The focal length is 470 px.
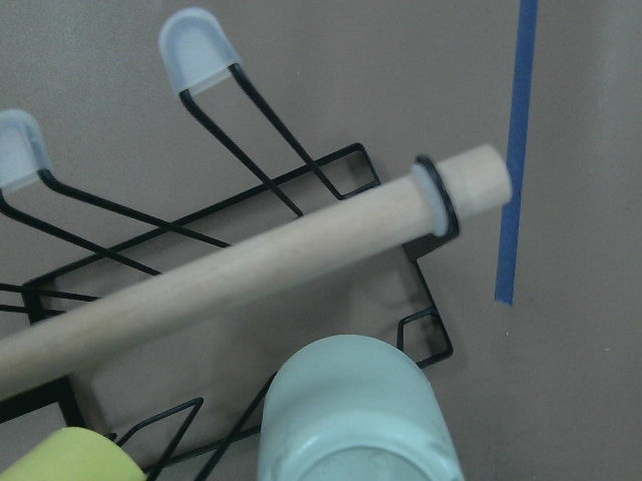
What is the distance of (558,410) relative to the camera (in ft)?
0.858

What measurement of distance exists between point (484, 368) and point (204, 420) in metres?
0.168

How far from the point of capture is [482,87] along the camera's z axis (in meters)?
0.279

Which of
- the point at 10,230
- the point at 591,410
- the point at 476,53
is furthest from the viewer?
the point at 10,230

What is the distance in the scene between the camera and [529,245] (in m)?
0.269

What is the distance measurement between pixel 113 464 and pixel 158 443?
0.346ft

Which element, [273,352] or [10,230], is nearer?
[273,352]

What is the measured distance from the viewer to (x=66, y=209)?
30.1cm

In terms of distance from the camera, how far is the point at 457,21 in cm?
28.3

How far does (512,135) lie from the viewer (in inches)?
10.82

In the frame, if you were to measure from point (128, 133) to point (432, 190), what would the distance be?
0.844ft

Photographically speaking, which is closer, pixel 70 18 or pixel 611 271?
pixel 611 271

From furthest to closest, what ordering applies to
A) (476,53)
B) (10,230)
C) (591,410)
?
(10,230) → (476,53) → (591,410)

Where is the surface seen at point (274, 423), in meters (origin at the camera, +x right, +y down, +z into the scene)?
(-0.014, 0.056, 0.144)

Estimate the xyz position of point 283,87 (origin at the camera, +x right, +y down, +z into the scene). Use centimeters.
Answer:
(-2.4, -9.7, 29.2)

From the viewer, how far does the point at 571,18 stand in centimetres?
27.5

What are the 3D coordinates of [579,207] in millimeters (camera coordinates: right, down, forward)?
(148, -20, 268)

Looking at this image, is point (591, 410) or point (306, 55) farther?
point (306, 55)

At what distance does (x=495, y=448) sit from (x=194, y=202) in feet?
0.752

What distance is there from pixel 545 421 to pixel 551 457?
0.020 metres

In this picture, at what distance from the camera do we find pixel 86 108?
305 mm

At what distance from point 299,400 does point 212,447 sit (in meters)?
0.164

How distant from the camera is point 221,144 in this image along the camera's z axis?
0.293 meters
